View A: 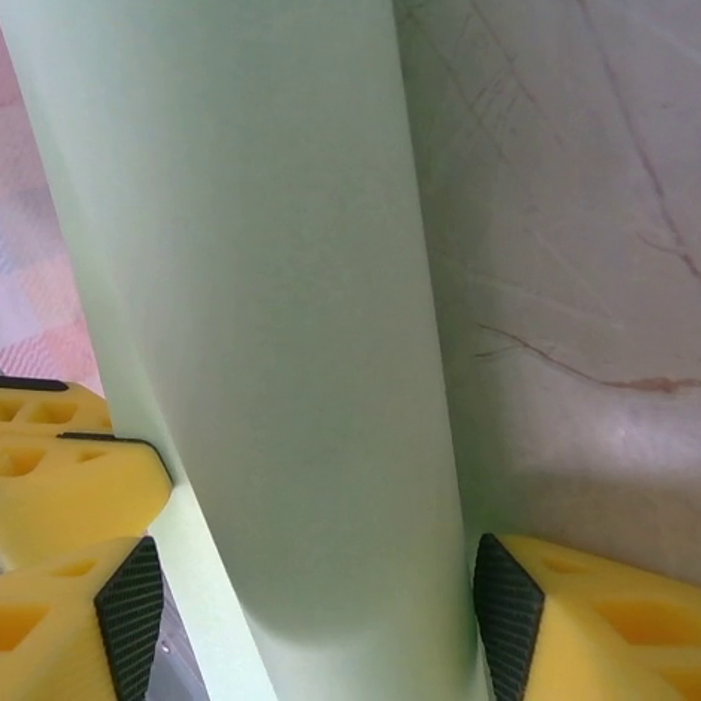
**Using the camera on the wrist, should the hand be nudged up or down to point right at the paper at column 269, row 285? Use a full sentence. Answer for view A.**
In the gripper's camera frame, the direction toward the paper at column 269, row 285 is up.

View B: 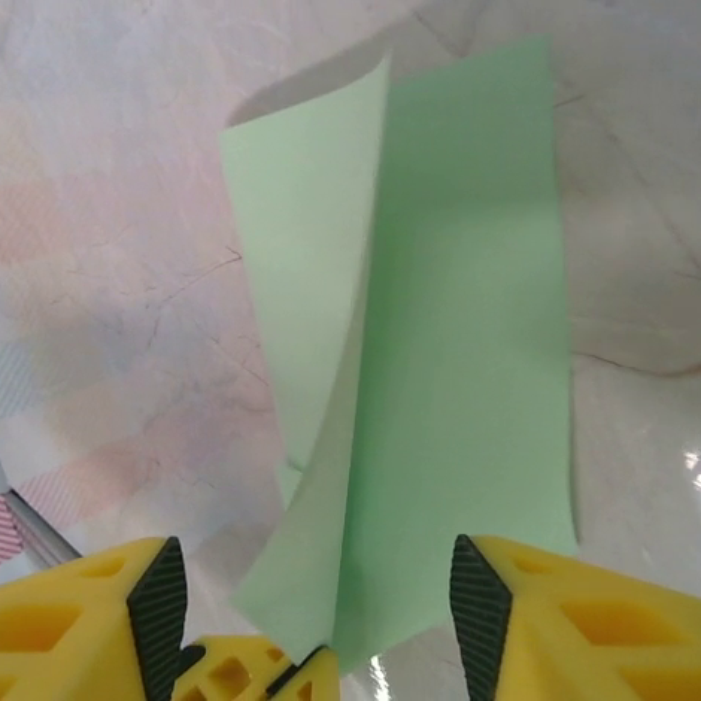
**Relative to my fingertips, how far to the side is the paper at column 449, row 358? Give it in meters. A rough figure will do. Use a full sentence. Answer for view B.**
Measured sideways from the fingers, the position of the paper at column 449, row 358 is 0.03 metres to the right.

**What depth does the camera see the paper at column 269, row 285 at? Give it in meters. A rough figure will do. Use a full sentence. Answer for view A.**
The range from the camera to the paper at column 269, row 285 is 0.07 metres.

